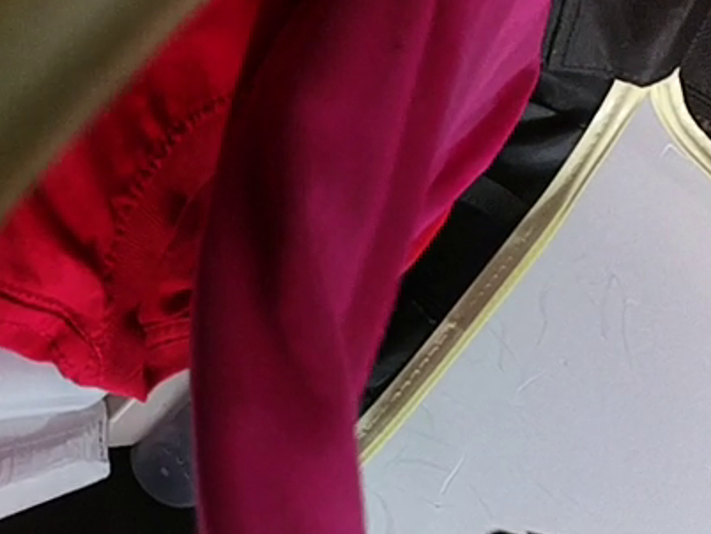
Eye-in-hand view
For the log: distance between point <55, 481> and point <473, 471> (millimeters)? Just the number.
370
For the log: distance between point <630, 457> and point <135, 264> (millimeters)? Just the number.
459
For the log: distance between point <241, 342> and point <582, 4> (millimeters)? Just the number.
296
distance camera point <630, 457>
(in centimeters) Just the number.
45.8
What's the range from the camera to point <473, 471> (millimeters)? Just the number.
478
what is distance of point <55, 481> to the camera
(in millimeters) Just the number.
185
